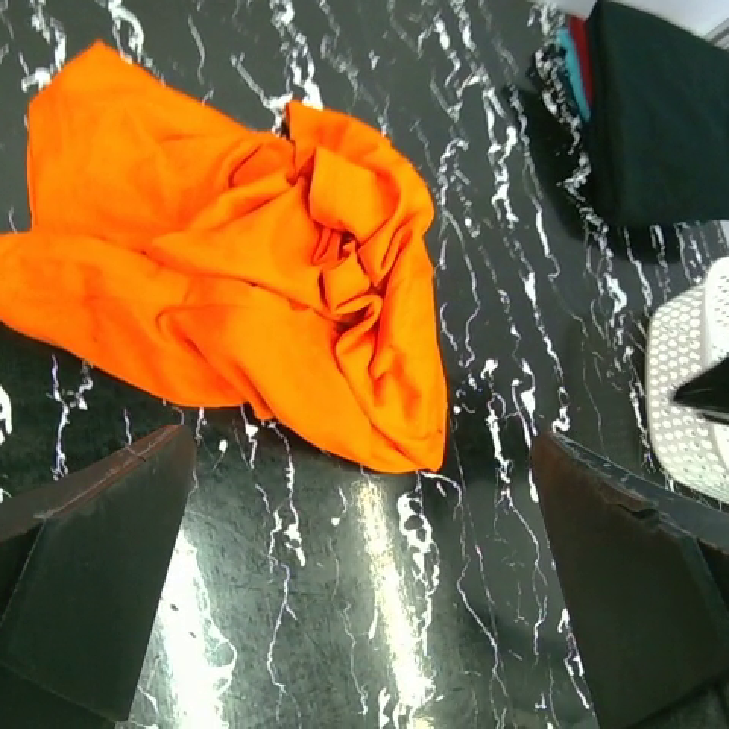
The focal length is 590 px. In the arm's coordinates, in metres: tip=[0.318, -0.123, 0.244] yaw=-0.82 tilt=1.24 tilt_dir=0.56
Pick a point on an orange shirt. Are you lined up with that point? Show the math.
Orange shirt: at (362, 456)
Going straight down, the gripper lands at: (164, 511)
Error right in the image ≈ 0.117 m
Error up in the image ≈ 0.042 m
Image right, in the arm's axes = (cos(yaw), sin(yaw)) = (cos(-0.82), sin(-0.82)) = (0.682, -0.731)
Image up, in the arm's axes = (-sin(yaw), cos(yaw)) = (0.731, 0.682)
Move = error right · image right + error up · image up = 0.117 · (0.682, -0.731) + 0.042 · (0.731, 0.682) = (0.110, -0.057) m
Goal = tip + move = (0.318, -0.123) + (0.110, -0.057) = (0.428, -0.180) m
Length of the move = √(0.110² + (-0.057)²) = 0.124 m
Lined up (within 0.02 m)? 0.124 ≥ 0.02, so no
